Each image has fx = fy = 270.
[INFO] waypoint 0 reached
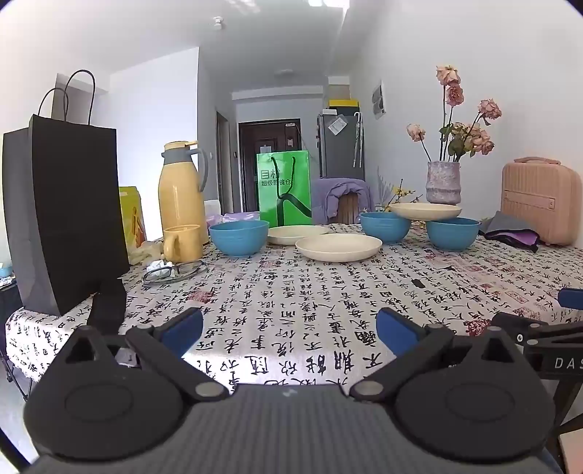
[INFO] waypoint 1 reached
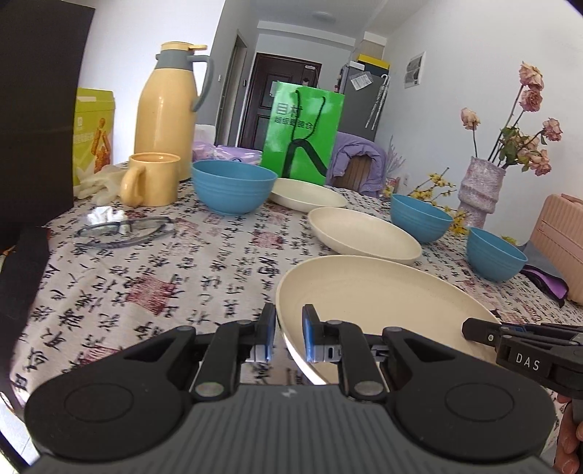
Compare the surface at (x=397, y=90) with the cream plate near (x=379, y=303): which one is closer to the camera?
cream plate near (x=379, y=303)
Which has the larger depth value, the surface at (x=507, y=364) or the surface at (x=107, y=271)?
surface at (x=107, y=271)
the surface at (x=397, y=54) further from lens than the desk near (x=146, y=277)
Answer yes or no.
Yes.
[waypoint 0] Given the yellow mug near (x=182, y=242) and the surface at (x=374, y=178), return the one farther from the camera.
surface at (x=374, y=178)
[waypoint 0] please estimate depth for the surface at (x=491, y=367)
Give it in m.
0.06
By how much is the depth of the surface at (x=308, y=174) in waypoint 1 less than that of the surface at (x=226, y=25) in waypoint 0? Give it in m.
1.49
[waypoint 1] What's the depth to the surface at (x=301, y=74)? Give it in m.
4.18
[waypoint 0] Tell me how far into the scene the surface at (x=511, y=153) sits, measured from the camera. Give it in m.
0.79
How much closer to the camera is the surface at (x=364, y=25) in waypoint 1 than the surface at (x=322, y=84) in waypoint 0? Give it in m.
1.32
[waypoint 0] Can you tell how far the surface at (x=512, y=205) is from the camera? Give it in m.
0.67
